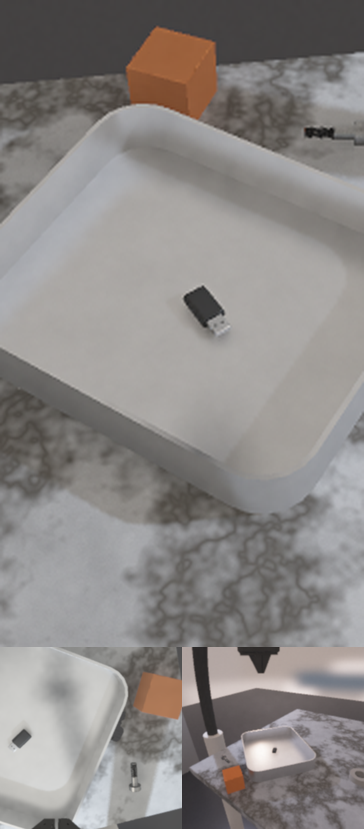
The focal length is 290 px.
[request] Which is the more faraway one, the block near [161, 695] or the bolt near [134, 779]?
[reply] bolt
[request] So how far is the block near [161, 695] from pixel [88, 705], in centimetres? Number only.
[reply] 10.5
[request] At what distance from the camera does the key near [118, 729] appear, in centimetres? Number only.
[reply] 45.3
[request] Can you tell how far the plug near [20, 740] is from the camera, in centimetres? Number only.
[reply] 43.2
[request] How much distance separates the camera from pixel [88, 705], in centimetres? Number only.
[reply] 43.9
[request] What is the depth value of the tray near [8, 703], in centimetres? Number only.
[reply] 42.5
